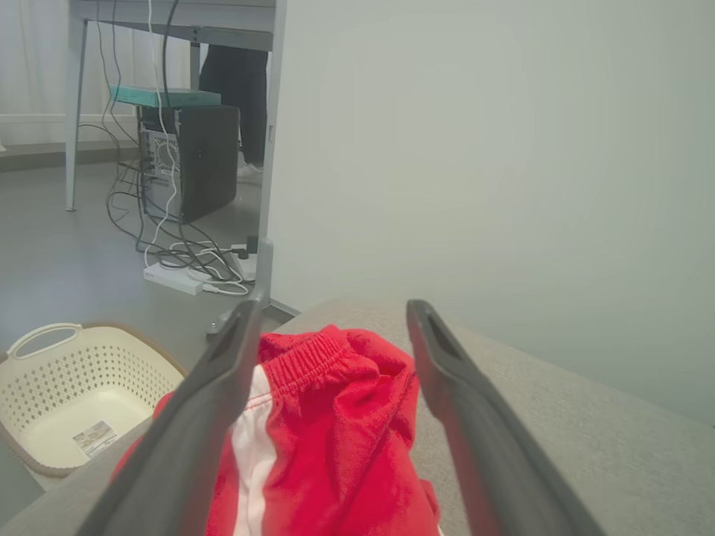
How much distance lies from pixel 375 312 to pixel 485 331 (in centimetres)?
35.4

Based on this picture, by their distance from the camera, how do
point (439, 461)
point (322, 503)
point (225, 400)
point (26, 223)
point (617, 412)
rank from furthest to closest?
point (26, 223) > point (617, 412) > point (439, 461) > point (322, 503) > point (225, 400)

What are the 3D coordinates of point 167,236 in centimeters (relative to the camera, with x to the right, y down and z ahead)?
(-74.4, -12.4, 140.4)

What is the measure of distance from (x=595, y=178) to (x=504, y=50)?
23.6cm

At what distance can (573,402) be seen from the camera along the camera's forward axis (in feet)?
1.070

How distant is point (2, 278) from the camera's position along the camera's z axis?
0.973 meters

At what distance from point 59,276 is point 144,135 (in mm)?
573

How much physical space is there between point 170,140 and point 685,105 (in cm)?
132.5

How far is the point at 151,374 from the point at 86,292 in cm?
53.9

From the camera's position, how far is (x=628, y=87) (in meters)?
0.512

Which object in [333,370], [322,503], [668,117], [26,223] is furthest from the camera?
[26,223]

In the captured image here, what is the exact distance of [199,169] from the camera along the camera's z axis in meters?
1.444

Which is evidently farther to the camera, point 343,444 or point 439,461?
point 439,461

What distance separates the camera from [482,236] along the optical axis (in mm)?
658

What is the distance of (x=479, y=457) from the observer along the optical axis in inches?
2.45

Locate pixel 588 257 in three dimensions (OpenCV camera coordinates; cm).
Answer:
(36.7, -1.7, 59.2)

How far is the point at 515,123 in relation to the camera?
1.927ft

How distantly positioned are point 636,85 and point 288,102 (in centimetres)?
58.1

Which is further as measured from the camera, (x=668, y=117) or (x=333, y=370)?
(x=668, y=117)

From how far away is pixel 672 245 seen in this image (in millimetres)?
538

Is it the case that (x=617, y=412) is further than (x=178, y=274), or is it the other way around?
(x=178, y=274)

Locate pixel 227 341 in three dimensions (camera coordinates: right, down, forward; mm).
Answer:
(-31, 18, 85)

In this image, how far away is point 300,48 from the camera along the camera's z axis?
70.6 cm
